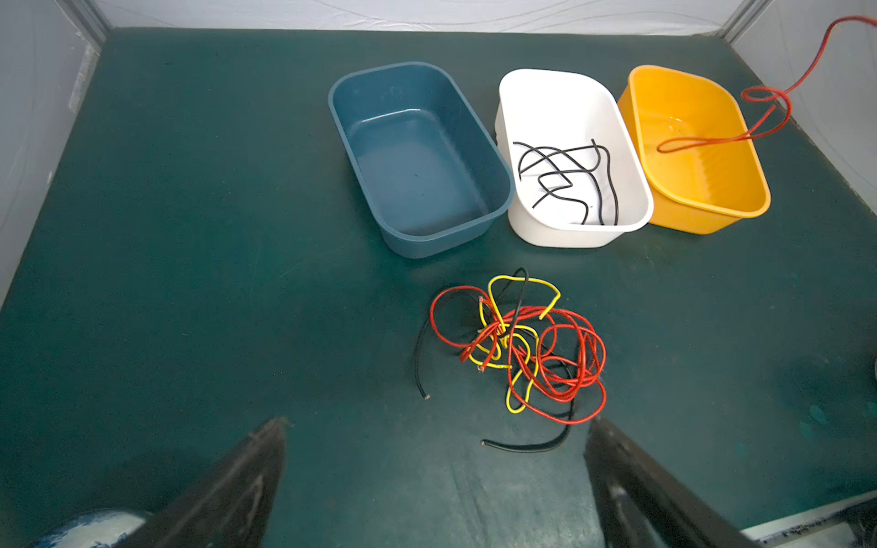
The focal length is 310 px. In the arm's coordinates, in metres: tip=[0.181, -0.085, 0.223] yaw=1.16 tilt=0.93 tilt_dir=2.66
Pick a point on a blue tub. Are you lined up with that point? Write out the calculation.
Blue tub: at (434, 174)
Spot straight below the gripper: (406, 431)
Gap right in the picture: about 0.029 m
Gap up in the picture: about 0.290 m
Picture right, in the arm's axes = (cos(yaw), sin(yaw)) = (cos(1.16), sin(1.16)) = (0.399, 0.917)
Picture up, in the arm's axes = (-sin(yaw), cos(yaw)) = (-0.917, 0.399)
Move = gap right * picture right + gap up * picture up = 0.029 * (0.399, 0.917) + 0.290 * (-0.917, 0.399) = (-0.254, 0.142) m
Target = tip + move = (0.181, -0.085) + (-0.254, 0.142) = (-0.073, 0.057) m
Length of the move = sqrt((-0.254)^2 + 0.142^2) = 0.291 m
Lined up (within 0.02 m)? 0.291 >= 0.02, so no
